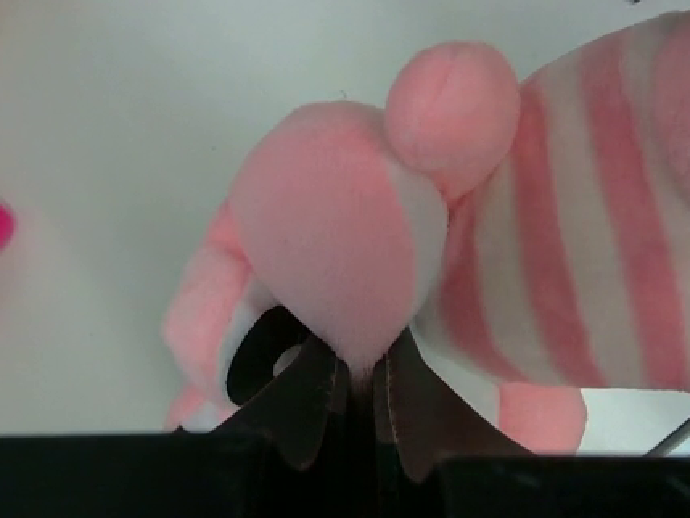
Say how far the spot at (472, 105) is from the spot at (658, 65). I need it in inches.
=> Approximately 1.3 inches.
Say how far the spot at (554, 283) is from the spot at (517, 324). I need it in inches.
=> Approximately 0.5 inches.
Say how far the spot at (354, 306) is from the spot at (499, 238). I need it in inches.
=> Approximately 1.4 inches.
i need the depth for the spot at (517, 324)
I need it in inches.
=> Approximately 5.2 inches.
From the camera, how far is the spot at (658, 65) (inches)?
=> Approximately 4.2 inches.
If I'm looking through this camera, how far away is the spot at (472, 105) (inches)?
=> Approximately 4.3 inches.
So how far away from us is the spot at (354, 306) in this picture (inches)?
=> Approximately 4.4 inches.
